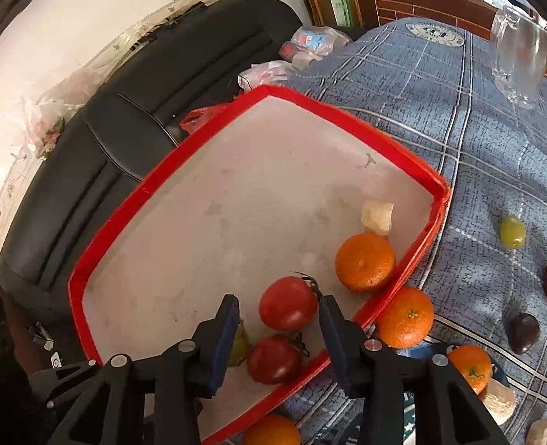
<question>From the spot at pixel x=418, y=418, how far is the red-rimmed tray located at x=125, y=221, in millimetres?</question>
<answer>257 millimetres</answer>
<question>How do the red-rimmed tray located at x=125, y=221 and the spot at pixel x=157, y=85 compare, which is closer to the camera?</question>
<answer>the red-rimmed tray located at x=125, y=221</answer>
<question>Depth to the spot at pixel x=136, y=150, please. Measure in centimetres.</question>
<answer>68.7 centimetres</answer>
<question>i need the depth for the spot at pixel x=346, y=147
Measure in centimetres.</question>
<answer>18.7 centimetres</answer>
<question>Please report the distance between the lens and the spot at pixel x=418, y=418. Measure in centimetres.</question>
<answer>4.4 centimetres</answer>
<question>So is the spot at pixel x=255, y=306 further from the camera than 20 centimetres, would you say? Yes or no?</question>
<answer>no</answer>
